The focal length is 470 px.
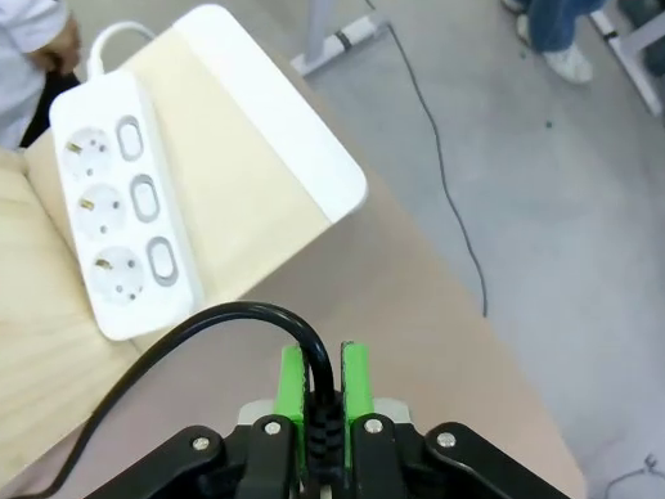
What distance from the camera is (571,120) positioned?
1338 mm

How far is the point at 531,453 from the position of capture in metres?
0.390

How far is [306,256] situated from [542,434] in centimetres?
28.0

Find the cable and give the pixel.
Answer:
(203, 322)

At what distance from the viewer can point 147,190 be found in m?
0.281

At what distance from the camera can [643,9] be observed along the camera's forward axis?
4.321ft

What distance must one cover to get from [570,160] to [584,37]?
485 mm

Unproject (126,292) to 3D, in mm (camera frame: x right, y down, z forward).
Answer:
(-130, 28, 276)

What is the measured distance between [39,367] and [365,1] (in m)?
1.412

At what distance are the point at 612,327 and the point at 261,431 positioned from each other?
5.036ft

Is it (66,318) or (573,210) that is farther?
(573,210)

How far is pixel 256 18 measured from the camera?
4.201 ft

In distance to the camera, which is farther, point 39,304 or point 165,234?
point 165,234

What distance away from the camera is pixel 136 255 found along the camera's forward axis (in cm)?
27.7

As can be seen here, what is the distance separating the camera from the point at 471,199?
1298 mm

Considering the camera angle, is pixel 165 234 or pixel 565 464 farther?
pixel 565 464

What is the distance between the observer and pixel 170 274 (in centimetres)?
28.0

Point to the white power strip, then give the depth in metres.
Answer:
(121, 205), 0.278 metres

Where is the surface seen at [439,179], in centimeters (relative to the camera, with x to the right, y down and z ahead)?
(30.5, -19.9, 129.5)
